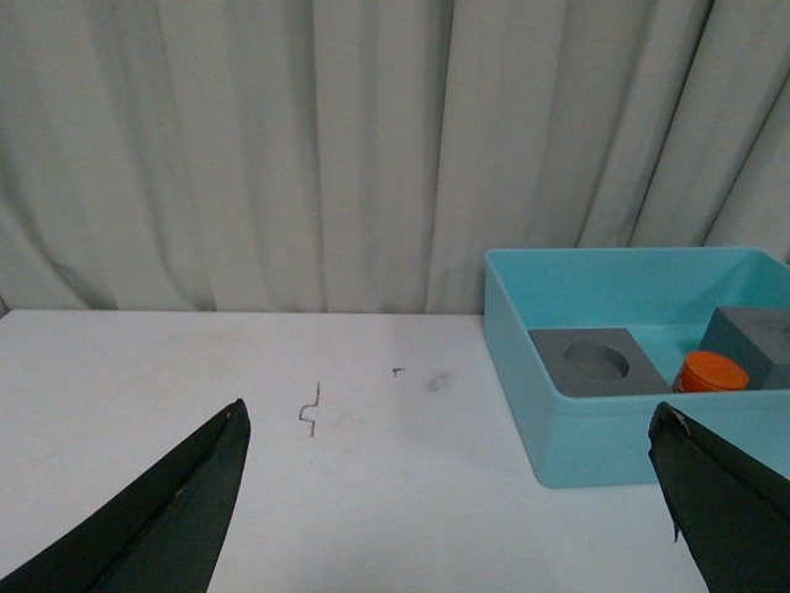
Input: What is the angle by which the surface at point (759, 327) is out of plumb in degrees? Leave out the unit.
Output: 90
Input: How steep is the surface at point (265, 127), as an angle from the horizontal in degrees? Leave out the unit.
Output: 87
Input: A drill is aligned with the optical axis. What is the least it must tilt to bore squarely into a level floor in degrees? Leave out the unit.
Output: 58
